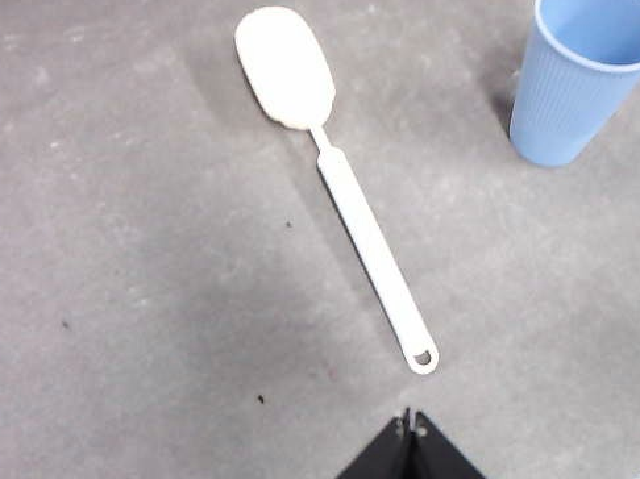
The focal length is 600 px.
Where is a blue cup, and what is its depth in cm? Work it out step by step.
Position in the image: (591, 46)
Endpoints: (523, 65), (631, 88)
Apparent size = sqrt((631 - 523)**2 + (88 - 65)**2) = 110 px
Real size ~ 6.7 cm
Depth = focal length * real size / apparent size = 600 * 6.7 / 110 = 36.5 cm
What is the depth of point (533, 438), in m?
0.362
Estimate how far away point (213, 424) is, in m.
0.341
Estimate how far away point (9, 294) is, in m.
0.357
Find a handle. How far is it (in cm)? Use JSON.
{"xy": [419, 349], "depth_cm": 37.4}
